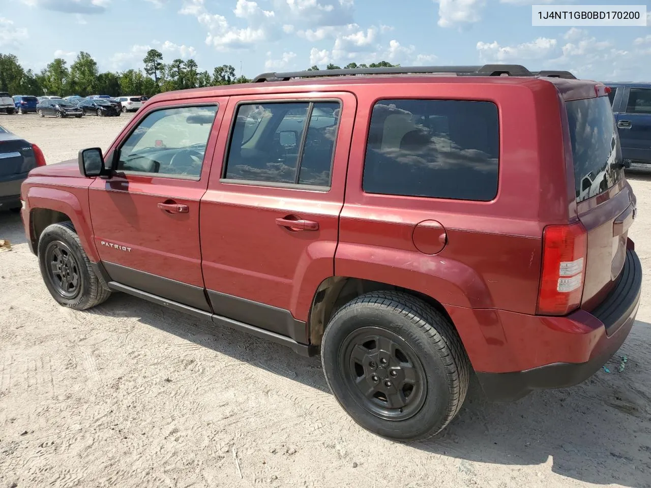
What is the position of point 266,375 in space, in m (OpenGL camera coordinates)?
(-0.41, -0.90, -3.45)

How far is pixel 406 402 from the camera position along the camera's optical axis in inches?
106

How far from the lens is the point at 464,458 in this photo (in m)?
2.64

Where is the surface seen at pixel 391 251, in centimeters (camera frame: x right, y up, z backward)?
(33, -4, -250)

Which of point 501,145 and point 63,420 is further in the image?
point 63,420

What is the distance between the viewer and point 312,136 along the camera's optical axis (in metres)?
2.86

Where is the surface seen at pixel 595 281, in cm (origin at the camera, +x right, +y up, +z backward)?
(127, -18, -238)

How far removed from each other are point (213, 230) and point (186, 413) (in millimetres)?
1130

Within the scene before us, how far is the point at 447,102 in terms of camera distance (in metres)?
2.42

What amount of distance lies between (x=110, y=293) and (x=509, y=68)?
12.2 ft

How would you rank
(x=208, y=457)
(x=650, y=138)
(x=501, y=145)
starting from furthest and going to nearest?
(x=650, y=138) > (x=208, y=457) > (x=501, y=145)

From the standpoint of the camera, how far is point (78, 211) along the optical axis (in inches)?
161

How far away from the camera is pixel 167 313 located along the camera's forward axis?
4500mm

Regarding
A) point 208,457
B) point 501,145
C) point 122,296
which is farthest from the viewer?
point 122,296

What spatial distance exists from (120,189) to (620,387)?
366cm

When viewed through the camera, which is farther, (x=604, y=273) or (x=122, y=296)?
(x=122, y=296)

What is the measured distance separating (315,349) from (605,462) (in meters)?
1.64

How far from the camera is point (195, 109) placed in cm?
347

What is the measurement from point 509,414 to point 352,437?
37.9 inches

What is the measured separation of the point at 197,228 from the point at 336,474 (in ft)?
5.64

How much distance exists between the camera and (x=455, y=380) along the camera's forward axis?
8.12 ft

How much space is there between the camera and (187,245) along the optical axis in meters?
3.40

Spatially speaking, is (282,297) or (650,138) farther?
(650,138)
